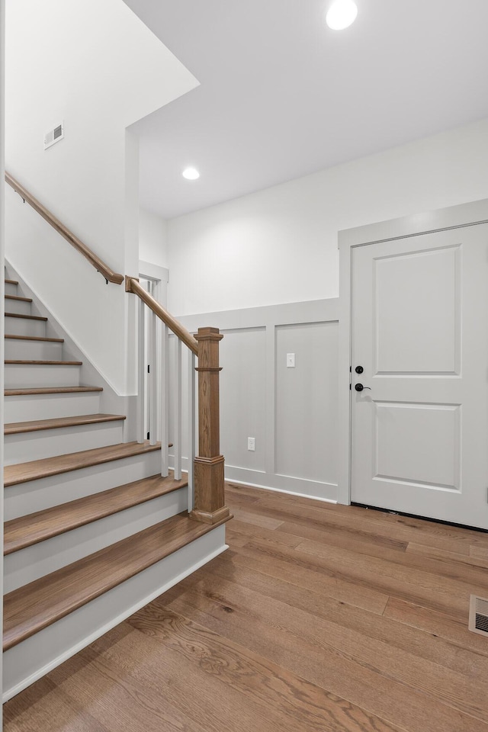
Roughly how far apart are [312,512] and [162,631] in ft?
4.66

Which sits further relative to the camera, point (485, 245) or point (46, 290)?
point (46, 290)

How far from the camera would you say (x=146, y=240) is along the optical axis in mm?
3641

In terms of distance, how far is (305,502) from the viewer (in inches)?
112

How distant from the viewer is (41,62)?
2967mm

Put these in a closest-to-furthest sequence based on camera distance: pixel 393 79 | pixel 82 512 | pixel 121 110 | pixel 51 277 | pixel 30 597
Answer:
pixel 30 597
pixel 82 512
pixel 393 79
pixel 121 110
pixel 51 277

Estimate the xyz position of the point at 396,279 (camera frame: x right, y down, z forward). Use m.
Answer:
(1.04, -0.59, 2.63)

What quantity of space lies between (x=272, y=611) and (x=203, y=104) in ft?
8.57

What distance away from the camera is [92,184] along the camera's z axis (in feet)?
8.58

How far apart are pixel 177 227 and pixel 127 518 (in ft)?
9.42

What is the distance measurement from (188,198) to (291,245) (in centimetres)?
105

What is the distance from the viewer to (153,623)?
4.88ft

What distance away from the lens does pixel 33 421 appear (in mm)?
2148

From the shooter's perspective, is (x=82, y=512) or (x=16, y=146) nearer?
(x=82, y=512)

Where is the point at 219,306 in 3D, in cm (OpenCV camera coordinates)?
(-22, -53, 348)

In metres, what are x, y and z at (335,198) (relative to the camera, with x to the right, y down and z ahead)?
(0.68, -1.25, 2.87)

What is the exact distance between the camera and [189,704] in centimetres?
114

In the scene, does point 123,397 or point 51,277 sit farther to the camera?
point 51,277

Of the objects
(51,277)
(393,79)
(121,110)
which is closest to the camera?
(393,79)

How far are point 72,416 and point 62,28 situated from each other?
9.20 ft

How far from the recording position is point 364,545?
2.15 m

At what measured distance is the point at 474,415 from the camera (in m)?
2.37

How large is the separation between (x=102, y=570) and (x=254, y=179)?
283 centimetres
